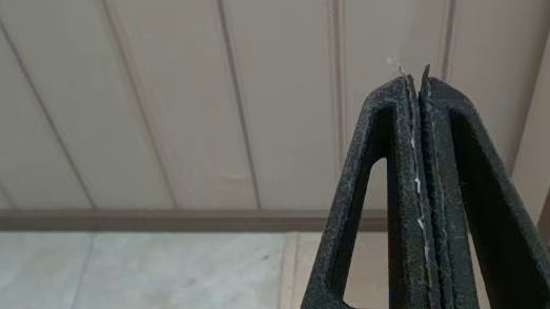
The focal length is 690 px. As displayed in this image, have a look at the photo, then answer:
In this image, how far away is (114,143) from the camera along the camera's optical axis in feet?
2.999

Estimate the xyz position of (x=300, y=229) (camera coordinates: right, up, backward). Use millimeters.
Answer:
(40, -110, -1027)

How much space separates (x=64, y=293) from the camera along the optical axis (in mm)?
997

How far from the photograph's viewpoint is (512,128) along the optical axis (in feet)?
2.710

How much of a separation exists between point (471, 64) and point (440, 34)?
0.059m

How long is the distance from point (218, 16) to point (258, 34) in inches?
1.84

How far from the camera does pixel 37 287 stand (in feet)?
3.310

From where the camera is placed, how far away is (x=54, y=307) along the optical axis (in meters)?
0.989

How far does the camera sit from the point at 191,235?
1035 millimetres

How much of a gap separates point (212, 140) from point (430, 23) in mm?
325

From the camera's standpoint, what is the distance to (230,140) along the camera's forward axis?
89.3 centimetres

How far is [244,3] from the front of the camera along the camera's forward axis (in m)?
0.721

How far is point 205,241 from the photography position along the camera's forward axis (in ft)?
3.375

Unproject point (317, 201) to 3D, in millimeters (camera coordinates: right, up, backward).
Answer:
(63, -66, -993)

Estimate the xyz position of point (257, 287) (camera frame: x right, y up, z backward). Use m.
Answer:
(-0.021, -0.184, -0.978)
